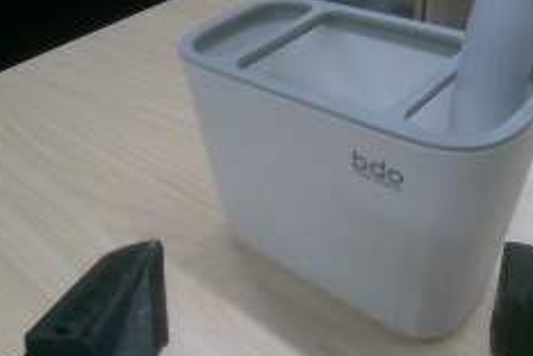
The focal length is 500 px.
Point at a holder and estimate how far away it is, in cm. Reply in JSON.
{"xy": [347, 213], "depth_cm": 19.5}
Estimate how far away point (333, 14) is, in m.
0.228
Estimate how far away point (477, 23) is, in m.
0.156
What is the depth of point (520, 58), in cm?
15.7
